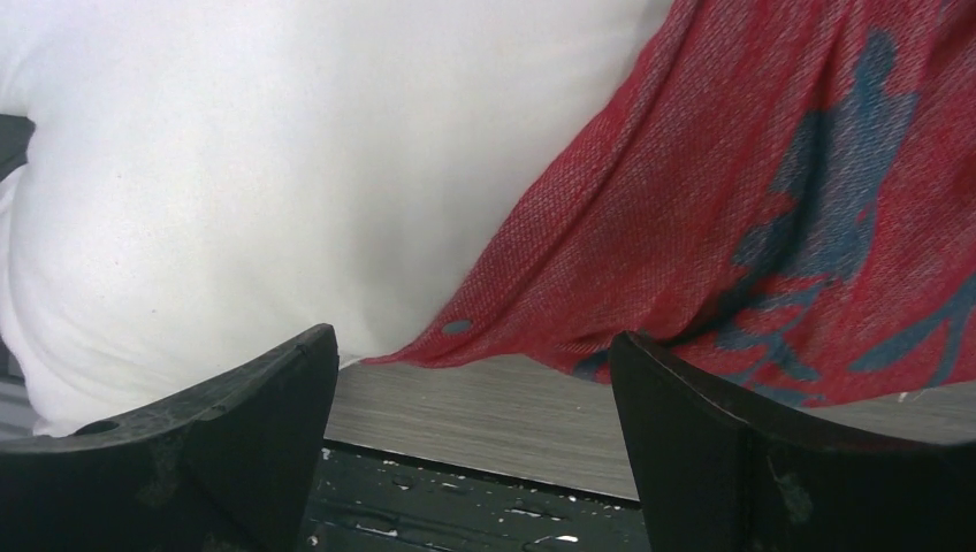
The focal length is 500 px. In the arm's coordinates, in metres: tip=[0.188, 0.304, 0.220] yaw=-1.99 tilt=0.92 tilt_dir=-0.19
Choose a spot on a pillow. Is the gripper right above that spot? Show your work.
Pillow: at (230, 173)
Where the gripper would land: (495, 334)
Offset right in the picture ~ -0.094 m
Offset up in the picture ~ 0.059 m
Picture right, in the arm's axes = (cos(yaw), sin(yaw)) = (cos(-1.99), sin(-1.99)) = (-0.407, -0.913)
Picture up, in the arm's axes = (-sin(yaw), cos(yaw)) = (0.913, -0.407)
Move = offset right * picture right + offset up * picture up = -0.094 * (-0.407, -0.913) + 0.059 * (0.913, -0.407) = (0.092, 0.062) m
Target = tip + move = (0.188, 0.304) + (0.092, 0.062) = (0.280, 0.366) m
Distance to move = sqrt(0.092**2 + 0.062**2) = 0.111 m
Lined up (within 0.02 m)? 0.111 >= 0.02, so no
